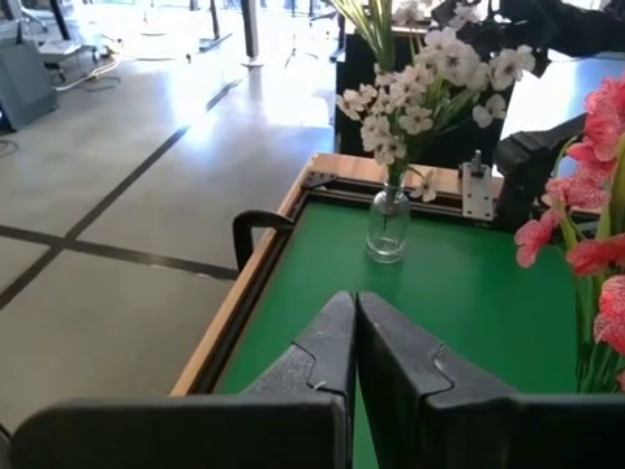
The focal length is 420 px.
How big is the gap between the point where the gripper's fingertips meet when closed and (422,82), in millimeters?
406

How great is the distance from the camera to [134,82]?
11.971 feet

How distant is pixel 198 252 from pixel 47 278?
0.648 m

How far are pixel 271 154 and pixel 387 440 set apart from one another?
2695mm

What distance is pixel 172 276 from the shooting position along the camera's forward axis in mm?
1829

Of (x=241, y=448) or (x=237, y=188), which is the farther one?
(x=237, y=188)

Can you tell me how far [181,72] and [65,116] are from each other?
1145mm

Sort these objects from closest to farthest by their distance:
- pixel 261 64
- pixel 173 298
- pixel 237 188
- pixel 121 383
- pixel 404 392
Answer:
pixel 404 392
pixel 121 383
pixel 173 298
pixel 237 188
pixel 261 64

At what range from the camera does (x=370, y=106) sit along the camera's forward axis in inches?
19.37

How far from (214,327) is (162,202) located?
1.870 metres

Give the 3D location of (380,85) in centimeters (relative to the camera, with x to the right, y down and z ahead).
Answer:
(7.6, -16.6, 47.0)

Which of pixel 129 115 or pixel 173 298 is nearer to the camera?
pixel 173 298

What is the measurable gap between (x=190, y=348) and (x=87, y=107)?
2567 millimetres

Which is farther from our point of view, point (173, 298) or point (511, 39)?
point (173, 298)

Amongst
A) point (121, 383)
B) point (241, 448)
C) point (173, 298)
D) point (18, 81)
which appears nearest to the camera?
point (241, 448)

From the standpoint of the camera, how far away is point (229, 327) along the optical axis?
0.558m

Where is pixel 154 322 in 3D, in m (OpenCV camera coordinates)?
(-0.616, 0.342, 1.634)

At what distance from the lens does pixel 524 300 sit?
604 mm

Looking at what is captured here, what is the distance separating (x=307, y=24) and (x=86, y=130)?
2.658 meters

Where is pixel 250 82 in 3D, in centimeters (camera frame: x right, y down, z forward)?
(-53.8, -131.5, 366.2)

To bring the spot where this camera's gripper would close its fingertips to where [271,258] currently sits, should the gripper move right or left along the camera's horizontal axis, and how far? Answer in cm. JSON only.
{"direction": "left", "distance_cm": 7.5}

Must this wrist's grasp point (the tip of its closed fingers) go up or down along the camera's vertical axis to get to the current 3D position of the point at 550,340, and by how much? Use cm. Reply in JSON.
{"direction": "down", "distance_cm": 12.0}

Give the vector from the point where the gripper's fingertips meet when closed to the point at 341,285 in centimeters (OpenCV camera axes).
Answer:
(3.3, 5.6, 51.7)

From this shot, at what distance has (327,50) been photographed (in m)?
4.252

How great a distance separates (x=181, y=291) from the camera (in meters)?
1.766

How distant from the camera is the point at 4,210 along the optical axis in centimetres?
220.8

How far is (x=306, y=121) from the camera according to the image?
308.4cm
